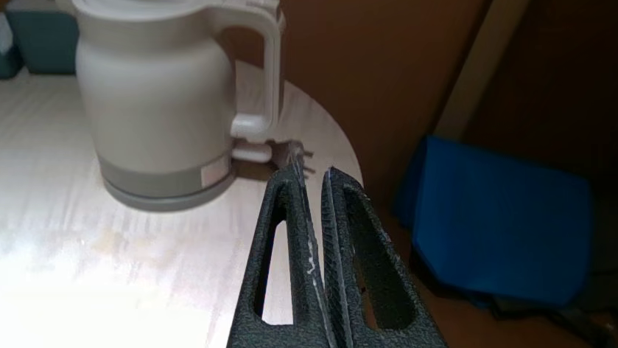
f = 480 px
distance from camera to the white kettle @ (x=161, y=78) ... 34 cm
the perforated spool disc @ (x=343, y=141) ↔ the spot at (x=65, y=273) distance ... perforated spool disc not found
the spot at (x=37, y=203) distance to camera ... 40 cm
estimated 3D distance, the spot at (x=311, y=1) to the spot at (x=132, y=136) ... 42 cm
